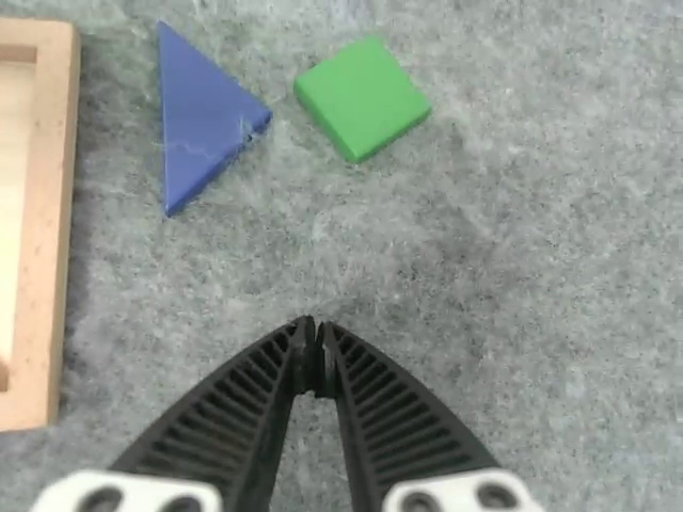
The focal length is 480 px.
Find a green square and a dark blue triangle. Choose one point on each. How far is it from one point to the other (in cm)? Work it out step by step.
Green square: pixel (364, 97), depth: about 17.4 cm
Dark blue triangle: pixel (197, 117), depth: about 16.2 cm
Difference across the image: about 5.7 cm
Depth difference = 17.4 - 16.2 = 1.2 cm
Straight-line distance = sqrt(difference across the image^2 + depth difference^2) = sqrt(5.7^2 + 1.2^2) = 5.8 cm
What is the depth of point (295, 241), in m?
0.16
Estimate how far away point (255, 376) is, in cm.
10.8
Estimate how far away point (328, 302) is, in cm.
16.1
